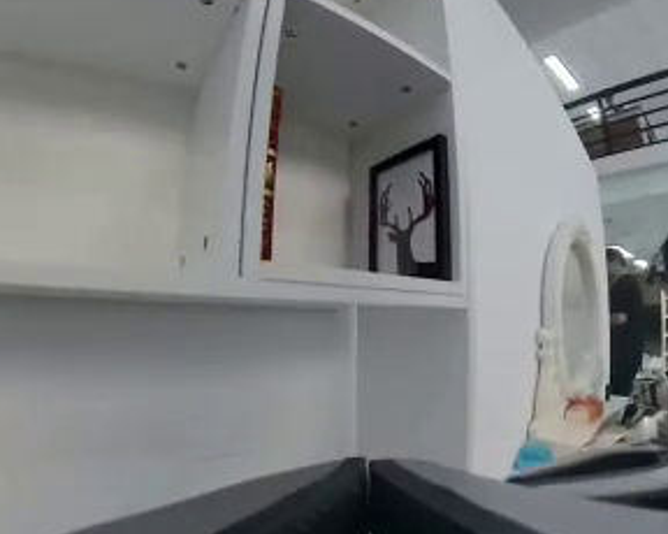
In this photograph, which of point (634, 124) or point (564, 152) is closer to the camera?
point (564, 152)

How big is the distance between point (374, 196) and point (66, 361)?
19.87 inches

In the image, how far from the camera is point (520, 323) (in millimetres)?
955

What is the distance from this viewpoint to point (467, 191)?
444 millimetres

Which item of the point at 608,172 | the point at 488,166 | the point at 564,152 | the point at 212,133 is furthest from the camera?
the point at 608,172

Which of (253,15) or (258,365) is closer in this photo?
(253,15)

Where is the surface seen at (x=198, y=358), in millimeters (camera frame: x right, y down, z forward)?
(-196, 129, 480)

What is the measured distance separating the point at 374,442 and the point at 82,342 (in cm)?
46.5

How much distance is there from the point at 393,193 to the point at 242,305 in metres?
0.286

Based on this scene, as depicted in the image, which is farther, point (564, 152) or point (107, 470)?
point (564, 152)

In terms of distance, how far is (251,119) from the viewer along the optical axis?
28.9 cm

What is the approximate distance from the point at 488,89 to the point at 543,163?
1.372 ft

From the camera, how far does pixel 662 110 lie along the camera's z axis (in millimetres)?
2650

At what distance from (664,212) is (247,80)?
4485 mm

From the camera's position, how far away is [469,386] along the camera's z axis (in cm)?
40.9

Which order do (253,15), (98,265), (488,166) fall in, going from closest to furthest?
(253,15), (98,265), (488,166)

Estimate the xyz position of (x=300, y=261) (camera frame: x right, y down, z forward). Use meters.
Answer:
(-0.055, -0.010, 0.570)

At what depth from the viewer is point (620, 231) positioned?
132.87 inches

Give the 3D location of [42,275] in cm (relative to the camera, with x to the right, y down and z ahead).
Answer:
(-18.9, 0.2, 19.6)

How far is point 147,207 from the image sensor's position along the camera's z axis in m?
0.453

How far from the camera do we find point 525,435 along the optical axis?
936mm

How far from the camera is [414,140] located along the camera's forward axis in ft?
1.658

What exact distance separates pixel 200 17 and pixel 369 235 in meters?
0.383
